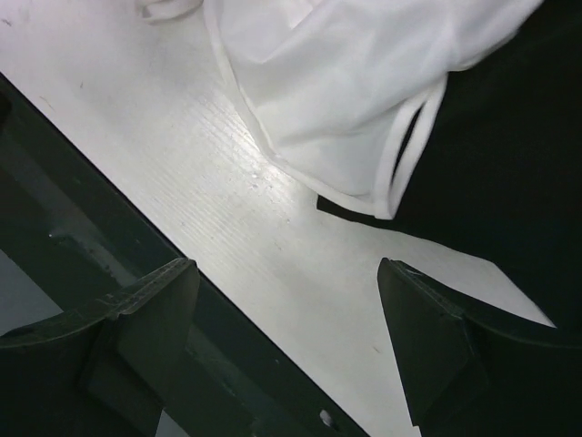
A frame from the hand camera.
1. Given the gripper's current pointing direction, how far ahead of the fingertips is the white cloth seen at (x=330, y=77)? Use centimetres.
11.5 cm from the fingertips.
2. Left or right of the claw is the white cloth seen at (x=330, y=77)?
Easy: right.
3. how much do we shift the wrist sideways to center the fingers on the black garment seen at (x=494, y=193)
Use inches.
Roughly 4.5 in to the right for the black garment seen at (x=494, y=193).
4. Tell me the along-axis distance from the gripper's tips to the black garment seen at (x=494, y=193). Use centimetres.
Close to 5.3 cm.
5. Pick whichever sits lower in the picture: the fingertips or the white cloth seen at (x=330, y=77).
The fingertips are lower in the picture.
